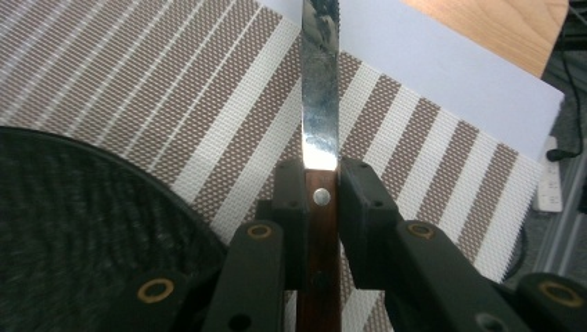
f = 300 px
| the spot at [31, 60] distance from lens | 13.3 cm |
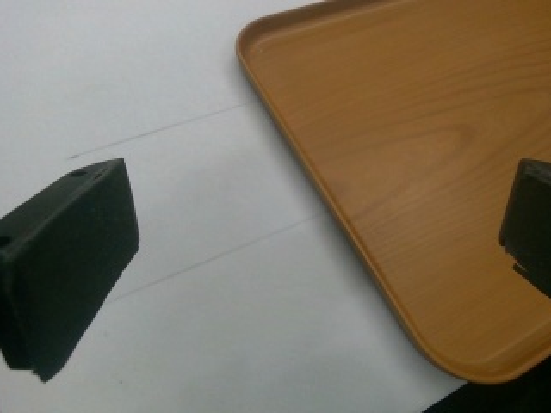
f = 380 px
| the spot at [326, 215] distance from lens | 20.8 cm |
